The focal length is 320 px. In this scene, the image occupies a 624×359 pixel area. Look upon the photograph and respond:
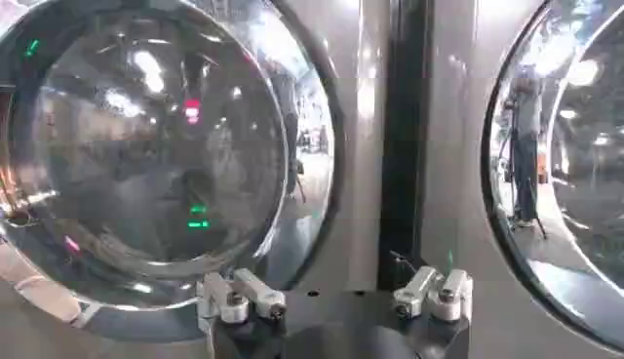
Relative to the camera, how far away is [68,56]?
467 millimetres

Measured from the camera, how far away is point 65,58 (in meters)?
0.47

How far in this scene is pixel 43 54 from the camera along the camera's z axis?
0.46 metres

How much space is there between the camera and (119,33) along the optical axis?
17.65 inches

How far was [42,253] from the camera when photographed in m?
0.48

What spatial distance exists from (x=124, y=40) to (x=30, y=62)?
0.449 ft

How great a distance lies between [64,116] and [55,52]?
9.2 centimetres

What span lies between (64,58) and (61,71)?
21 millimetres

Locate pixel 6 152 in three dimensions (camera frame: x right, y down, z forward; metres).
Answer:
(-0.460, -0.049, 0.476)

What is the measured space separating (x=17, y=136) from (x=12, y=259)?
7.20 inches

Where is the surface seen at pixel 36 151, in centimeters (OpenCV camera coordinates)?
(-43.6, -5.3, 49.8)

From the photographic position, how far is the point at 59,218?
0.51m

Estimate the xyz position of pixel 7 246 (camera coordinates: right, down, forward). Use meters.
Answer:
(-0.442, 0.086, 0.458)

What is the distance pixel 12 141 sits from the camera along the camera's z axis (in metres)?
0.48

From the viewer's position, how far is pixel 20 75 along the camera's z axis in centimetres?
45.6

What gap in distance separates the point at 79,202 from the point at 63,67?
0.20 metres

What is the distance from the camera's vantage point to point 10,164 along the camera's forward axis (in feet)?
1.58
